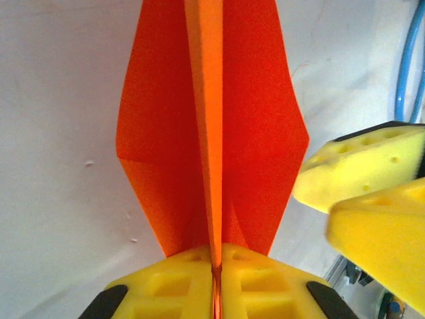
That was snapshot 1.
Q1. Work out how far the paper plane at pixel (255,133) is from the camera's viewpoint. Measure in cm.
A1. 10.1

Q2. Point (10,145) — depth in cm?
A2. 6.8

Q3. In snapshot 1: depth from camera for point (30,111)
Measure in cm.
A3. 6.9

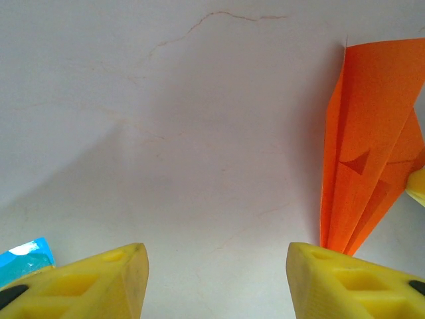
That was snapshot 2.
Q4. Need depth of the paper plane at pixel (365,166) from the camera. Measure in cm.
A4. 19.2

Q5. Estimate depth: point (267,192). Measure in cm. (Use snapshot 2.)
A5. 20.8

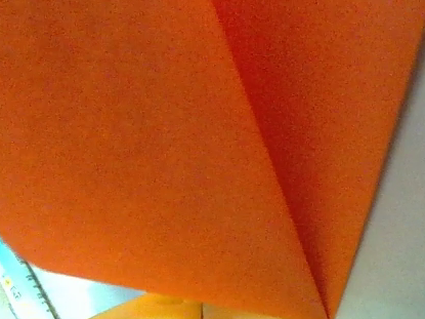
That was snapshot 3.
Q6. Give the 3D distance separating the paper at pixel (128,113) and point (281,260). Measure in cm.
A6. 3.6

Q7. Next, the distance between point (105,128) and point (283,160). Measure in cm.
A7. 2.9

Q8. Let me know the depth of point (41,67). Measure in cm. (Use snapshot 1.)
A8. 6.9

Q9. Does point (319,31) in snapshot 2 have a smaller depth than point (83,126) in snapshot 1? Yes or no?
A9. No.

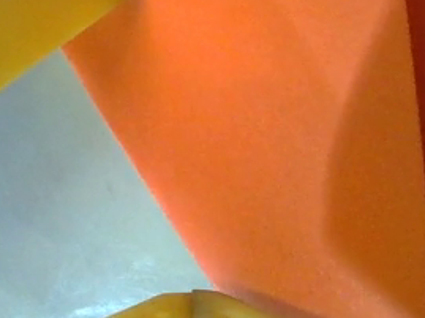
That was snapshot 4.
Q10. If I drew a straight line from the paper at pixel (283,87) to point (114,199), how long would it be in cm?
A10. 5.2

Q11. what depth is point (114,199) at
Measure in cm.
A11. 12.0

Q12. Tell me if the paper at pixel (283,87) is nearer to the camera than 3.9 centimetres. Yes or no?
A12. No.

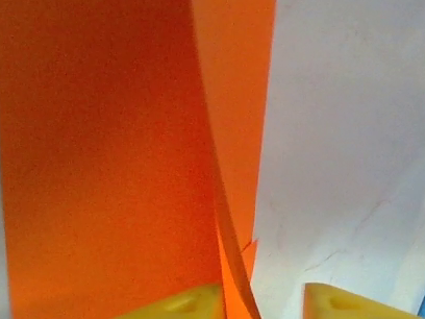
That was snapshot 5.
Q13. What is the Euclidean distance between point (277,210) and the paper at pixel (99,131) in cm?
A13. 10.2

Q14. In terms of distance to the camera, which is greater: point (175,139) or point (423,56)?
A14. point (423,56)

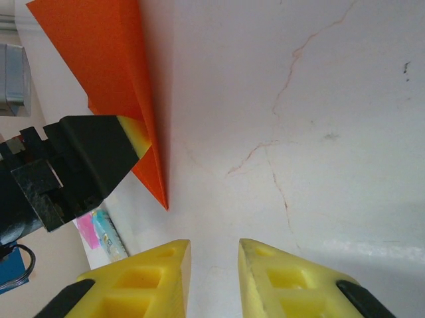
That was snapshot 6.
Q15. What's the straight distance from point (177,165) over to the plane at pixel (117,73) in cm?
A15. 9.4

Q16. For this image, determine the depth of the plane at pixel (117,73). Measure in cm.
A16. 21.8

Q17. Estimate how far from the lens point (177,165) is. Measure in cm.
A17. 21.5

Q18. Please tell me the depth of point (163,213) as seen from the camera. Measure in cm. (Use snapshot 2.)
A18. 18.8

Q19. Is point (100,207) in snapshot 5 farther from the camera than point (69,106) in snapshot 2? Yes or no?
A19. No.

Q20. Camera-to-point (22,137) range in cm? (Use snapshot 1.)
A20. 6.9

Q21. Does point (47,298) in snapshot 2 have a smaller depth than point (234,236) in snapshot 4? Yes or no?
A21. Yes.

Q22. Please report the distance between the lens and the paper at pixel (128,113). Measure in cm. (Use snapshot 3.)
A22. 6.3

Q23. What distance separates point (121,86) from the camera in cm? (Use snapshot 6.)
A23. 22.2

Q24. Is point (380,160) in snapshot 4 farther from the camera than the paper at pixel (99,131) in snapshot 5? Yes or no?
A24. No.

